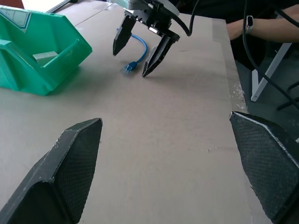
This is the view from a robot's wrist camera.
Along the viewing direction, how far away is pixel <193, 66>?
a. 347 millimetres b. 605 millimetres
a
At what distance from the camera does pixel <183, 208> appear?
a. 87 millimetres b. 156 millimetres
b
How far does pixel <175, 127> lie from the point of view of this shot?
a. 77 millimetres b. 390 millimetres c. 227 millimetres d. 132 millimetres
c
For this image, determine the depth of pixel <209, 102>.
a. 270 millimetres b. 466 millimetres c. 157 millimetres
a
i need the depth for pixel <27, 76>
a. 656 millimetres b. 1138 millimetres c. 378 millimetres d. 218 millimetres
d
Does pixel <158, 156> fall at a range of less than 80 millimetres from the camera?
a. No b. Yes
a
